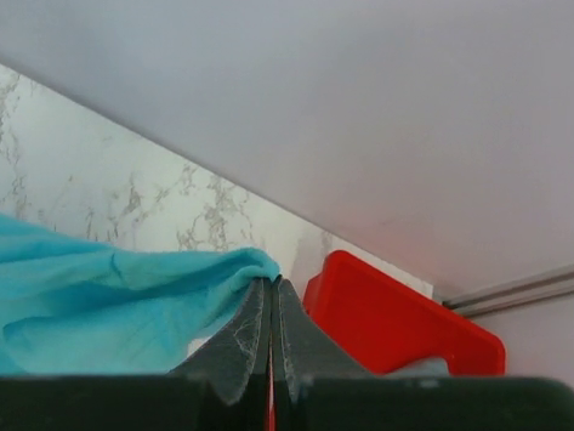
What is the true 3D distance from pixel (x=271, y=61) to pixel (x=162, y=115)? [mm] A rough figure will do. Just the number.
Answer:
166
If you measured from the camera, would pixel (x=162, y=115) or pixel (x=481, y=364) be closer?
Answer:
pixel (x=162, y=115)
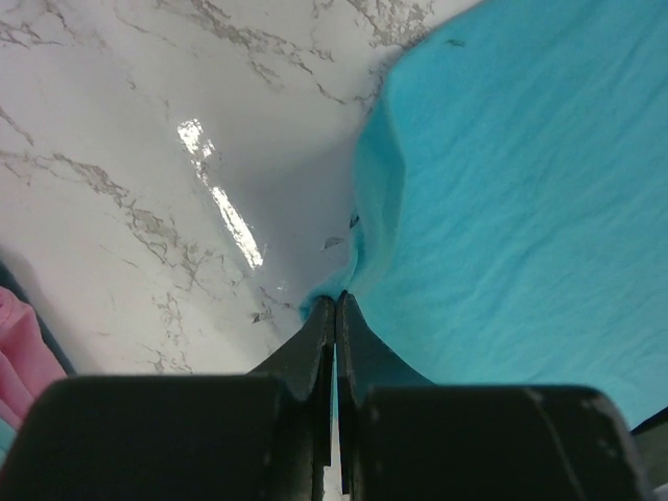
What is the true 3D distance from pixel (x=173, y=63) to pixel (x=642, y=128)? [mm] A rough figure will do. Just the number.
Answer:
273
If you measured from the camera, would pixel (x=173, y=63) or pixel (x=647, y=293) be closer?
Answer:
pixel (x=173, y=63)
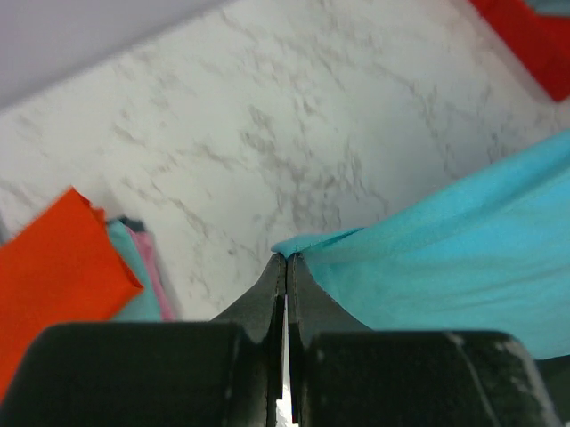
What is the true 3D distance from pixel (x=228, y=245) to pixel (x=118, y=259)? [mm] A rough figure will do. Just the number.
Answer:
163
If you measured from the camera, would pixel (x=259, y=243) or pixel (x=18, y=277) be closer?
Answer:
pixel (x=18, y=277)
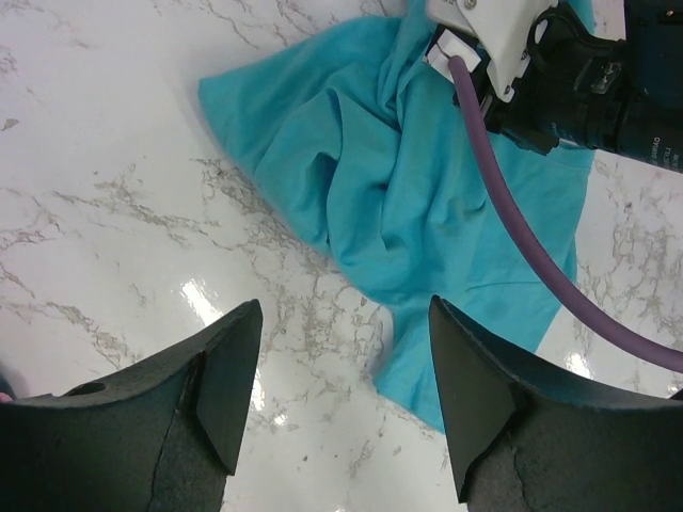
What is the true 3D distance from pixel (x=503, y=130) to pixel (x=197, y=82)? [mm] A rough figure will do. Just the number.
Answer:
226
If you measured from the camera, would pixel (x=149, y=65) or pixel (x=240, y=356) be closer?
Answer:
pixel (x=240, y=356)
